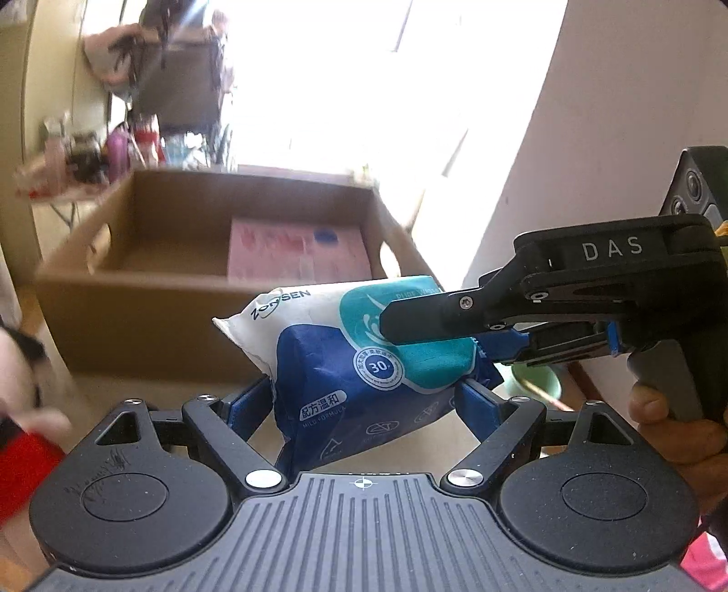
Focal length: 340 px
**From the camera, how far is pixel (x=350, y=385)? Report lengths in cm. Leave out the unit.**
11.3

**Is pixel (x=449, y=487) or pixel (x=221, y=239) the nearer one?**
pixel (x=449, y=487)

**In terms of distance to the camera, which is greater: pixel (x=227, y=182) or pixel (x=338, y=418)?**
pixel (x=227, y=182)

